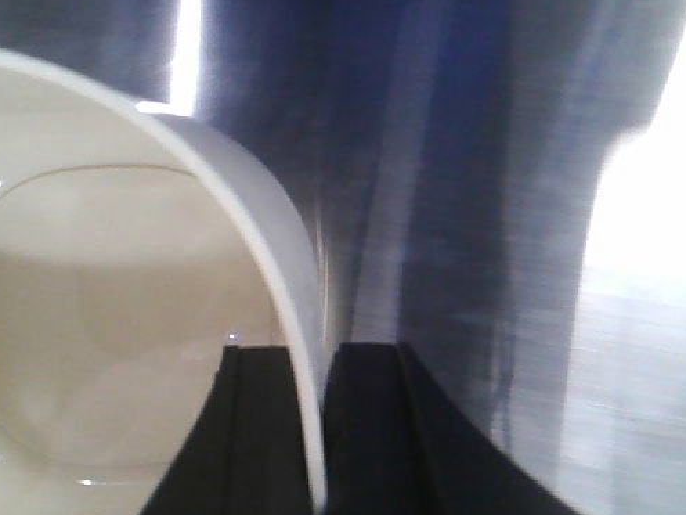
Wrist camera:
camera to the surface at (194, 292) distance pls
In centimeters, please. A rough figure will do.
Around 18 cm.
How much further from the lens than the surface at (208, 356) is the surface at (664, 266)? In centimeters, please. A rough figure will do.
Close to 8 cm.
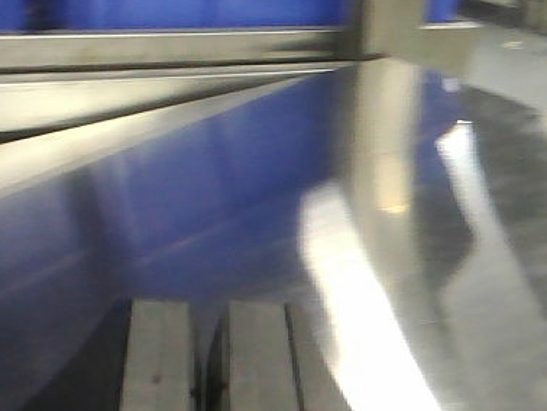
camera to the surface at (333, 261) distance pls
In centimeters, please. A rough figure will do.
Around 36 cm.
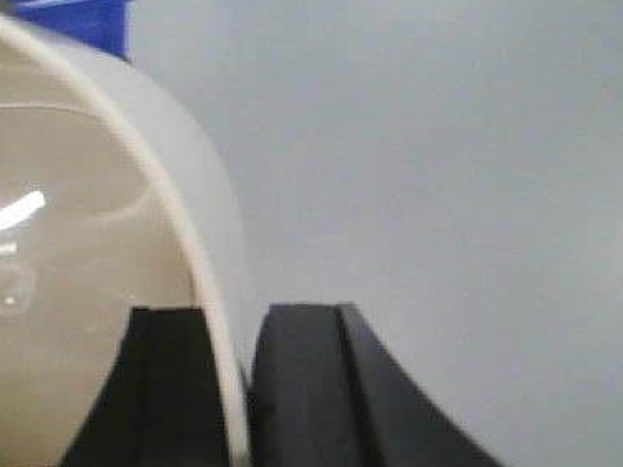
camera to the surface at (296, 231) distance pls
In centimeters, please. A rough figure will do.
Around 153 cm.
